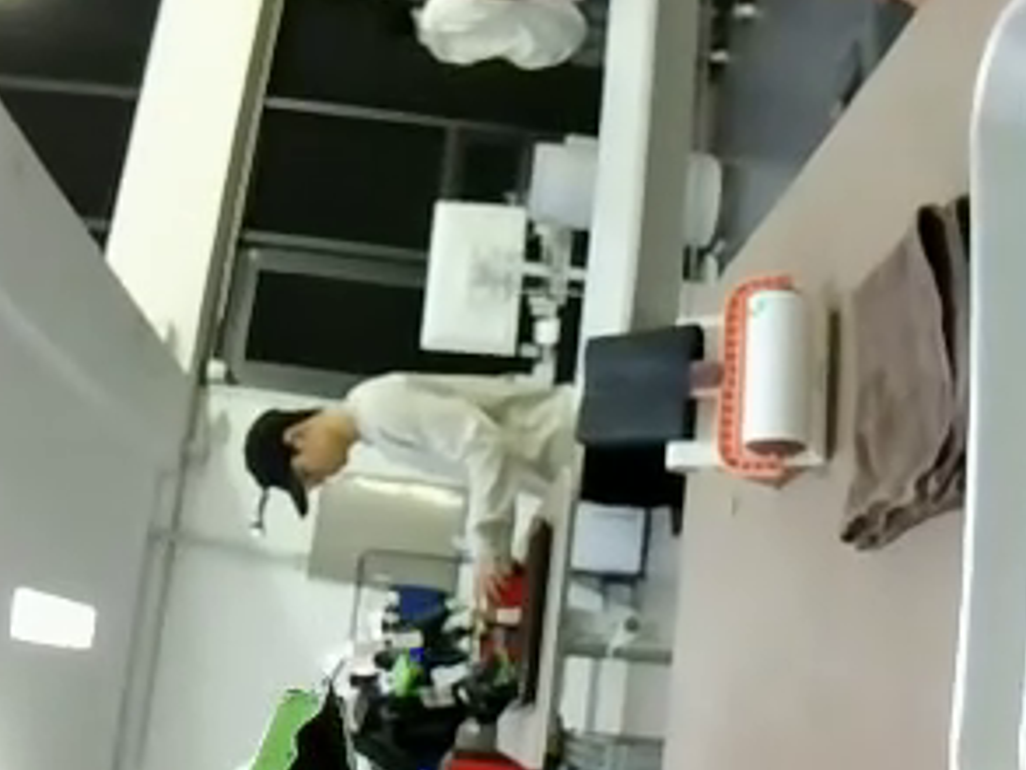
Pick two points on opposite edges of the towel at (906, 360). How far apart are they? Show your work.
Physical size ≈ 15.9 cm
Edge pixels: (904, 534), (908, 233)
Size in pixels = √((908 - 904)² + (534 - 233)²) = 301 px
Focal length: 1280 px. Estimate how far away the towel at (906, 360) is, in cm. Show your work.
Depth = focal length × physical size / size in pixels = 1280 × 15.9 / 301 = 67.6 cm
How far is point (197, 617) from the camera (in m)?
5.896
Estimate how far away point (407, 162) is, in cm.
664.8
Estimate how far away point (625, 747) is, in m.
2.458
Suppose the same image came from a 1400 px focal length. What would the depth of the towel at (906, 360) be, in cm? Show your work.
Depth = focal length × physical size / size in pixels = 1400 × 15.9 / 301 = 74.0 cm
